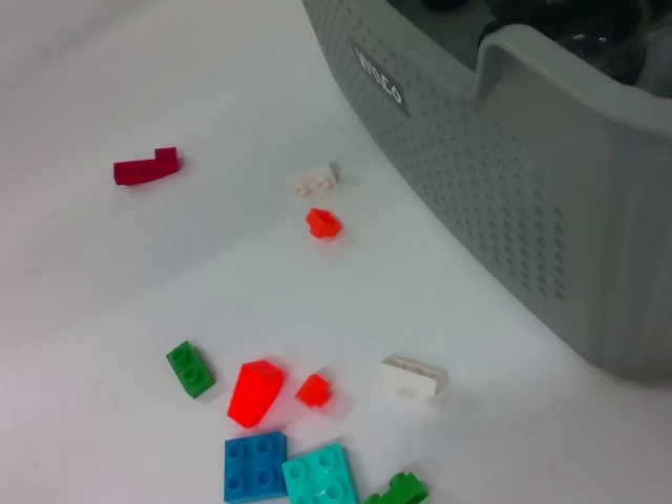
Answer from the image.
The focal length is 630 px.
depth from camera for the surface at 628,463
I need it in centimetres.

28.7 centimetres

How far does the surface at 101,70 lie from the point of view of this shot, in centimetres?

57.4 centimetres

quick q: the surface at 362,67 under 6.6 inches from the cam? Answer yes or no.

no

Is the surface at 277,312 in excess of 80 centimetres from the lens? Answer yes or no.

no

